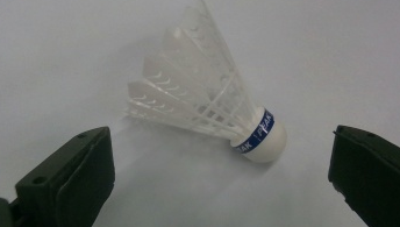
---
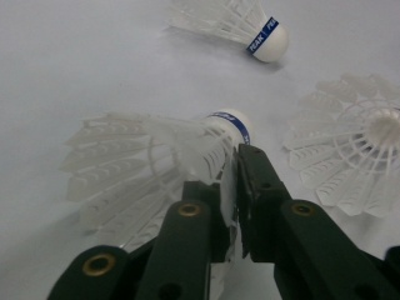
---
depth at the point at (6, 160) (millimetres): 114
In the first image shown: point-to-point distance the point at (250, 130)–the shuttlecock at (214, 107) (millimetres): 22
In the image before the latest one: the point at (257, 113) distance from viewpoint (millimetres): 123
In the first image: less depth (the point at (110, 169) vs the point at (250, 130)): point at (110, 169)
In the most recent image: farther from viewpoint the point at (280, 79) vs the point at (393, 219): point at (280, 79)
